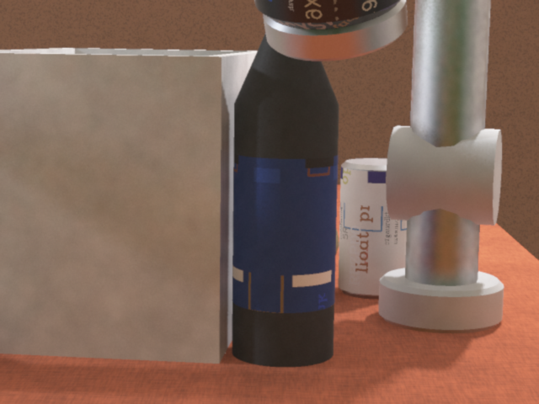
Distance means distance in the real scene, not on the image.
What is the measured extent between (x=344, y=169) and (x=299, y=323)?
0.25m

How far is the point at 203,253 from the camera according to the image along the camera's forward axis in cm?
80.1

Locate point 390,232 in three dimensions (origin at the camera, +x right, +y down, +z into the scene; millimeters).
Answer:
(108, 27, 1006)

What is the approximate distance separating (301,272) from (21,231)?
0.673 feet

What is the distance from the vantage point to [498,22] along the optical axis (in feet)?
10.75

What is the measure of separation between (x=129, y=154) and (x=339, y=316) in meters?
0.26

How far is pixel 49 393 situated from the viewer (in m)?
0.74

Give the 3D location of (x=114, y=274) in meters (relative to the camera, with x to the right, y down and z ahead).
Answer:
(-0.112, 0.053, 0.811)

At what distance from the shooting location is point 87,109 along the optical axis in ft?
2.61

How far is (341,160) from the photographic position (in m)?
3.35

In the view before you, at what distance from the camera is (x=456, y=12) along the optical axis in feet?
2.92

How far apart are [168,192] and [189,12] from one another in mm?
2579

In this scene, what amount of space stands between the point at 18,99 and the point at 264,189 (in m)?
0.19

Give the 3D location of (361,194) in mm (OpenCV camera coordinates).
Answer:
(82, -7, 1004)

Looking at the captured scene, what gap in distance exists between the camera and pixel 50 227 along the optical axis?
2.661 feet

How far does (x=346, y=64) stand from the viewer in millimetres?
3313

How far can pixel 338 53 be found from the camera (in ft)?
1.59

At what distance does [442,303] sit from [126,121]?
294 millimetres
